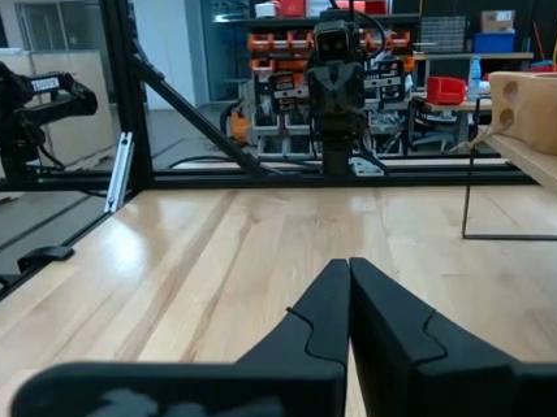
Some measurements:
camera distance: the spot at (x=246, y=112) less than the spot at (x=152, y=286)?

no

Which sits further from the lens, the spot at (x=249, y=392) or the spot at (x=544, y=170)?

the spot at (x=544, y=170)

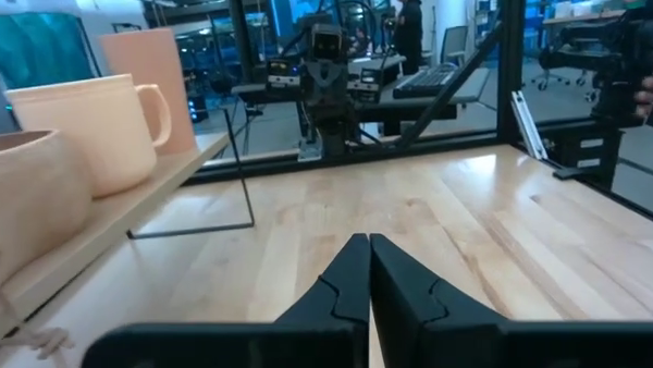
camera distance: the spot at (x=361, y=200) less than the spot at (x=62, y=215)?

no

Which sits further from the lens, the spot at (x=248, y=51) or the spot at (x=536, y=161)?

the spot at (x=248, y=51)

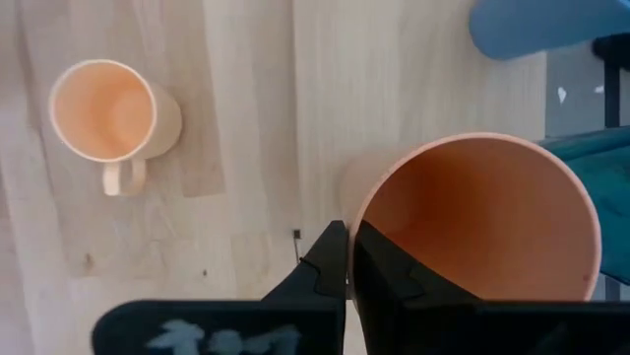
camera distance: the spot at (x=436, y=82) less than the spot at (x=69, y=312)?

yes

Which sits further from the lens, the spot at (x=611, y=160) or the spot at (x=189, y=128)?

the spot at (x=189, y=128)

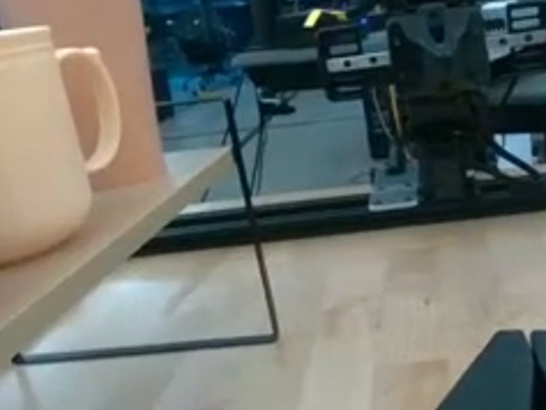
camera distance: the spot at (x=404, y=231) less than the spot at (x=109, y=395)?

no

Which sits further from the lens, the spot at (x=436, y=178) or the spot at (x=339, y=369)?

the spot at (x=436, y=178)

